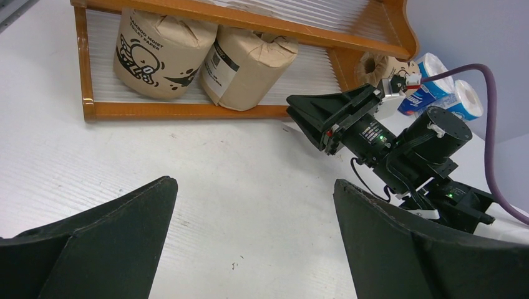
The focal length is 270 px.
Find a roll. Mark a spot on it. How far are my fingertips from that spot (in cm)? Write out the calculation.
Where the fingertips would meet: at (253, 183), depth: about 14.9 cm
Roll: at (164, 42), depth: about 27.0 cm
Ahead = object depth - fingertip depth = 27.0 - 14.9 = 12.1 cm
Right of the fingertips: about -9.4 cm
Down from the fingertips: about -12.9 cm
Straight-line distance = sqrt(ahead^2 + right^2 + down^2) = sqrt(12.1^2 + (-9.4)^2 + (-12.9)^2) = 20.0 cm
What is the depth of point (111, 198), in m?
0.310
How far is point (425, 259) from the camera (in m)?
0.064
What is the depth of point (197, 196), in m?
0.358
